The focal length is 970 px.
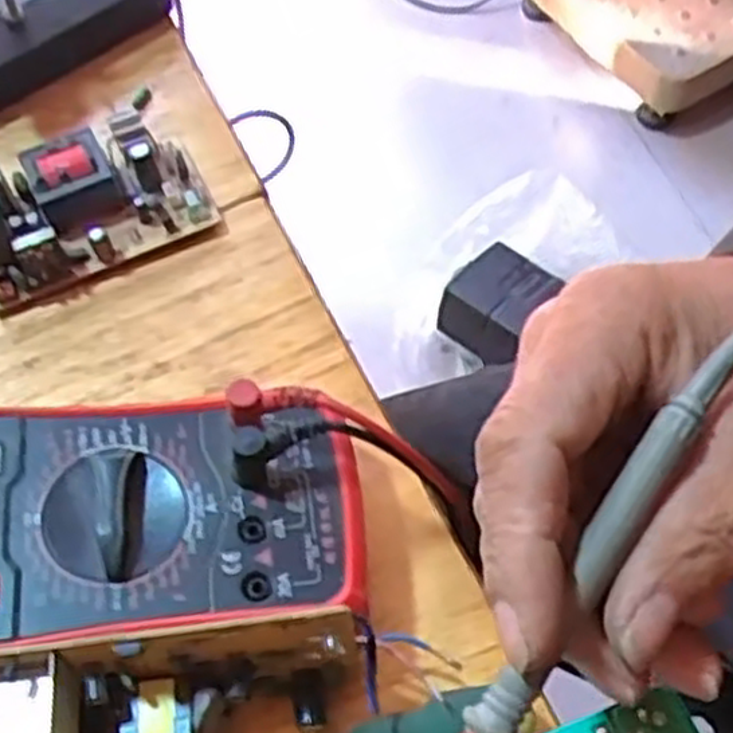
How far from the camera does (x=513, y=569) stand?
8.15 inches

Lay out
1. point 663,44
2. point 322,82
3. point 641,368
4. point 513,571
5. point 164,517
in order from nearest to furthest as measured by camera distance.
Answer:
1. point 513,571
2. point 641,368
3. point 164,517
4. point 663,44
5. point 322,82

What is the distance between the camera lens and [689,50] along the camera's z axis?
109.8 centimetres

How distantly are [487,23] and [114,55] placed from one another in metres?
0.92

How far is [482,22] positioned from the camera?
1.29 m

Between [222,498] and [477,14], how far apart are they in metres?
1.12

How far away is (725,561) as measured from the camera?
0.707 ft

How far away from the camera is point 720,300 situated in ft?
0.77

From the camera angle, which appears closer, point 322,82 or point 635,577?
point 635,577

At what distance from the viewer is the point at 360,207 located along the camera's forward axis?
54.21 inches

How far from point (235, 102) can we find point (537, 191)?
46.2cm

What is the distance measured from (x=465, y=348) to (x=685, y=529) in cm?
77.9

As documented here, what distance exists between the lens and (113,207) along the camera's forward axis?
403 millimetres

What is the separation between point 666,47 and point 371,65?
1.193ft

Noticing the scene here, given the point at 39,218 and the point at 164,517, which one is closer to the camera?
the point at 164,517

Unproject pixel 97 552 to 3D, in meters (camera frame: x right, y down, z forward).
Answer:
(-0.082, 0.057, 0.289)

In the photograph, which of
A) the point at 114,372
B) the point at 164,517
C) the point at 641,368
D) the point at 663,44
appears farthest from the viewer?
the point at 663,44

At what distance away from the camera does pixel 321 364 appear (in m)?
0.38

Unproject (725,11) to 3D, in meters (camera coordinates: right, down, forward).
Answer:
(0.399, -0.390, 1.121)

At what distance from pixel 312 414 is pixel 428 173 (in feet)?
3.66

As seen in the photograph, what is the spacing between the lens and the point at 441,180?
138.1 cm

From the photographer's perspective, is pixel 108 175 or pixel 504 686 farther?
pixel 108 175

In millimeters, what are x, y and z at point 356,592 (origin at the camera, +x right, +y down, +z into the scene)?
(-3, 69, 288)
